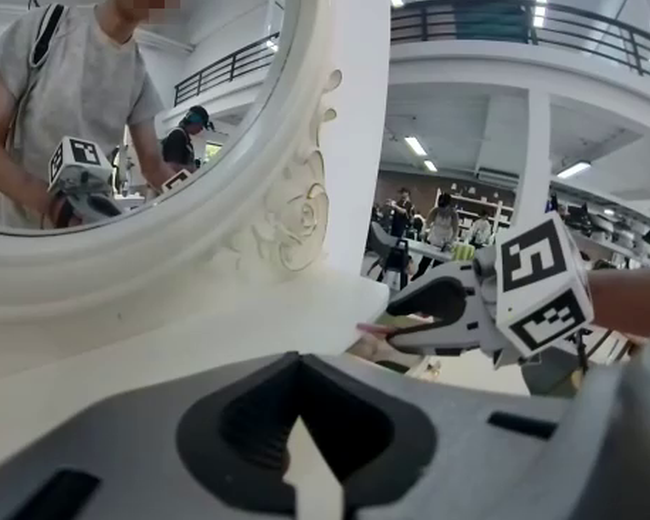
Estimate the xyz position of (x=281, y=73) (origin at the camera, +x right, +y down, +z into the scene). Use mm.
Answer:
(-48, -231, 206)

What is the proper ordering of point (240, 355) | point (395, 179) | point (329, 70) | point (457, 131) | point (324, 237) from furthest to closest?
point (395, 179) > point (457, 131) > point (324, 237) > point (329, 70) > point (240, 355)

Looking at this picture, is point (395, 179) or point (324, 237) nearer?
point (324, 237)

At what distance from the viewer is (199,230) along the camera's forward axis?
6.51 inches

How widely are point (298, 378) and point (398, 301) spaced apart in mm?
192

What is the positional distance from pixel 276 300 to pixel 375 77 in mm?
564

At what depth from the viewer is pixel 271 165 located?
0.697 ft

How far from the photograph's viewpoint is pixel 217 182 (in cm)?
17.6

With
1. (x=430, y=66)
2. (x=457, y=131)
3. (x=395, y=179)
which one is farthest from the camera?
(x=395, y=179)

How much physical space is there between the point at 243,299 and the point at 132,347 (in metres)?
0.135

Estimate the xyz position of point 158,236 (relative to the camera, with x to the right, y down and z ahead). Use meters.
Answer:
(-0.129, -0.017, 0.136)

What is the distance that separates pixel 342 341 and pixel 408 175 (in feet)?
16.610

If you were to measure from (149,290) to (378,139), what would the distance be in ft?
2.041

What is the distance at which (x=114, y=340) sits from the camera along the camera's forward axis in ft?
0.417

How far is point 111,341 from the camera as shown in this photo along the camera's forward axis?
0.125 meters

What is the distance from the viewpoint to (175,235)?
14.7cm

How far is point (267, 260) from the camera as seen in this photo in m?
0.267

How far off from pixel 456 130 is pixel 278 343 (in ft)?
13.902

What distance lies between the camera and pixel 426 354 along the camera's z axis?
0.202 meters

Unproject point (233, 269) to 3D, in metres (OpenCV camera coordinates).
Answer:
(-0.102, 0.011, 0.226)

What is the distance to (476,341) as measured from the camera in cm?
17.0

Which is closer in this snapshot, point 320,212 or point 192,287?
point 192,287

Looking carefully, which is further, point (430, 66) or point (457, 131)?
point (457, 131)
